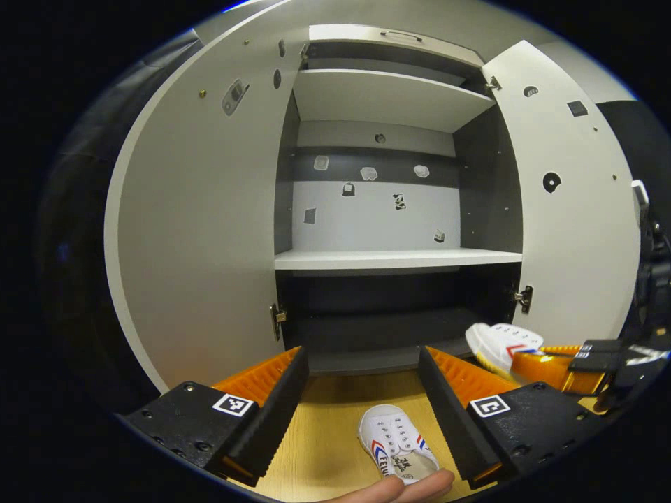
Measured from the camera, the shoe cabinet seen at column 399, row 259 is 11.9 inches away.
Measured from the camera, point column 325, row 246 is 22.3 inches away.
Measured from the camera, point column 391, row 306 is 21.2 inches away.
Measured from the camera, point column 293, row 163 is 20.3 inches away.
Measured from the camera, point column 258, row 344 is 8.3 inches away.
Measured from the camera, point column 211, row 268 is 5.6 inches away.
